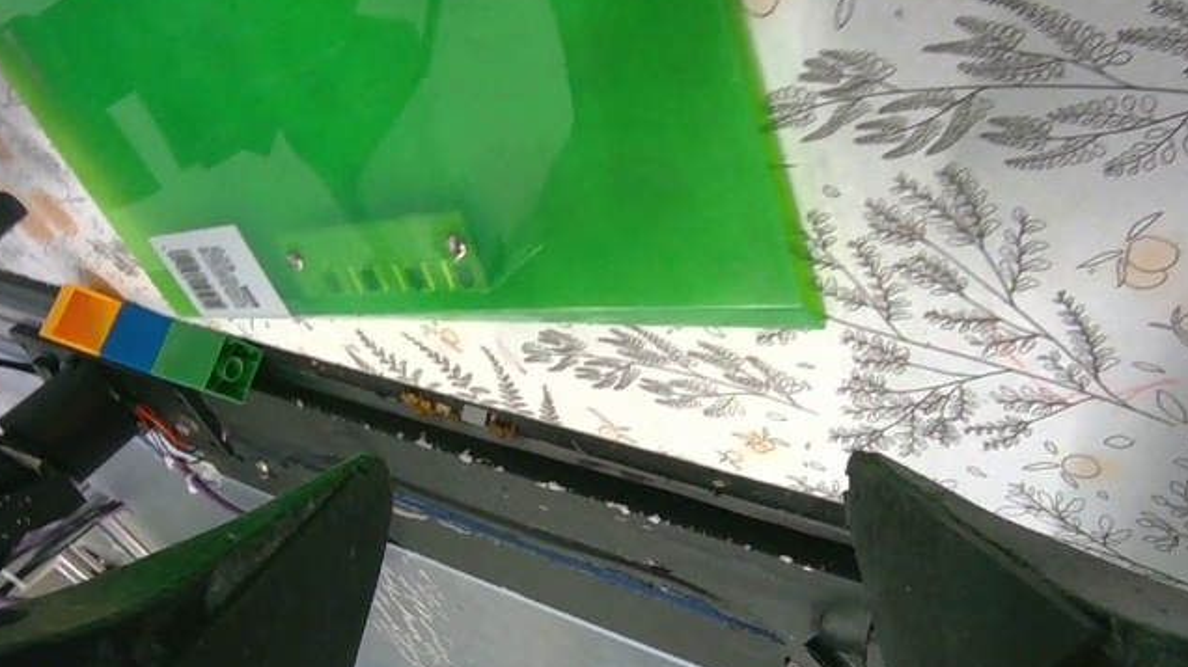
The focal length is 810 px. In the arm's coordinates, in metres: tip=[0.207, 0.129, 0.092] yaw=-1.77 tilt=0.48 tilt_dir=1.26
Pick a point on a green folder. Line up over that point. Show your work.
Green folder: pixel (401, 114)
Going straight down, the gripper lands at: (777, 218)
Gap right in the picture ≈ -0.118 m
Gap up in the picture ≈ -0.001 m
Picture right, in the arm's axes = (cos(yaw), sin(yaw)) = (cos(-1.77), sin(-1.77)) = (-0.198, -0.980)
Picture up, in the arm's axes = (-sin(yaw), cos(yaw)) = (0.980, -0.198)
Move = gap right × picture right + gap up × picture up = -0.118 × (-0.198, -0.980) + (-0.001) × (0.980, -0.198) = (0.022, 0.116) m
Goal = tip + move = (0.207, 0.129) + (0.022, 0.116) = (0.229, 0.245) m
Distance to move = √(0.022² + 0.116²) = 0.118 m
Lined up before the move (within 0.02 m)? 0.118 ≥ 0.02, so no
